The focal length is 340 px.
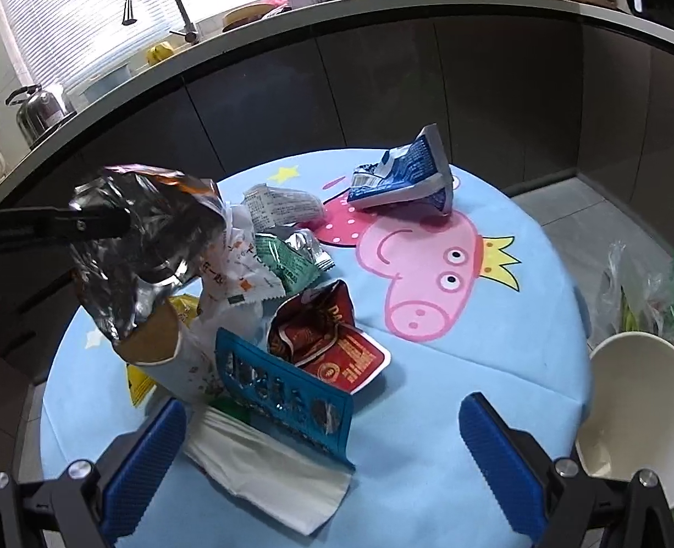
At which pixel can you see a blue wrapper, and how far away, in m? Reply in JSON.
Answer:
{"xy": [285, 403], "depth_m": 0.165}

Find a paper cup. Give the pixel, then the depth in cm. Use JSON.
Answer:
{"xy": [159, 340], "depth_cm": 15.9}

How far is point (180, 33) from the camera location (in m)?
0.89

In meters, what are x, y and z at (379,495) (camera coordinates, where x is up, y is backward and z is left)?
(-0.121, -0.156, -0.025)

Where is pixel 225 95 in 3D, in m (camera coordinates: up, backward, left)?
(0.454, -0.732, 0.272)

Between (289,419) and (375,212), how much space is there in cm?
23.2

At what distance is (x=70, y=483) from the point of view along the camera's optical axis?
49 millimetres

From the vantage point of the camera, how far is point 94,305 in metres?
0.15

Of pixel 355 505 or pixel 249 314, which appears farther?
pixel 249 314

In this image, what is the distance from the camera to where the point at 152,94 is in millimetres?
665

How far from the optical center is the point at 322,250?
290 millimetres

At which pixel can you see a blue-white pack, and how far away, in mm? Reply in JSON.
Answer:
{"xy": [401, 177], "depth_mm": 302}

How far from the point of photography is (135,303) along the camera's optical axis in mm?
151

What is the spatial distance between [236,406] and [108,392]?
0.525 feet

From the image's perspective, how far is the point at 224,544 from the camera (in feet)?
0.48

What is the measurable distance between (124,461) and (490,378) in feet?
0.65

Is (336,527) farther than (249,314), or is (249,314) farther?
(249,314)

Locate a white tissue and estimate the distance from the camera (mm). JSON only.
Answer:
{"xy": [269, 469], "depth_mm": 168}

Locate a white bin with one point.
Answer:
[642, 414]

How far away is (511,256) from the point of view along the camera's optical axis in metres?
0.25

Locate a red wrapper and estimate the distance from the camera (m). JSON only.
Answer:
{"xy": [329, 348], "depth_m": 0.223}

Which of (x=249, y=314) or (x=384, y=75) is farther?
(x=384, y=75)

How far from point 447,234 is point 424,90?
77.5 centimetres
